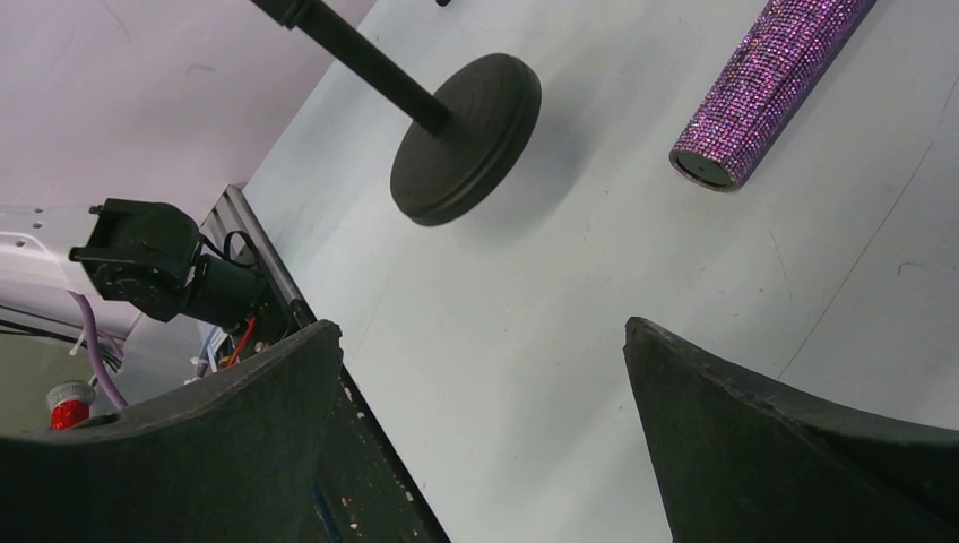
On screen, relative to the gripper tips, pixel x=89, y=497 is lower.
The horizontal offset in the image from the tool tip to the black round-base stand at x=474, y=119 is 5 mm to the left.
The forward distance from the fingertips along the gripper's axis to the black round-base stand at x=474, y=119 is 164 mm.
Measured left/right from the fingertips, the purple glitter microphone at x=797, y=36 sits 142 mm to the right.
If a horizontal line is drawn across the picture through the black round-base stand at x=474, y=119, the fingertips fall below it.
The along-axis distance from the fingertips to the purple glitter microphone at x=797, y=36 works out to 138 mm.
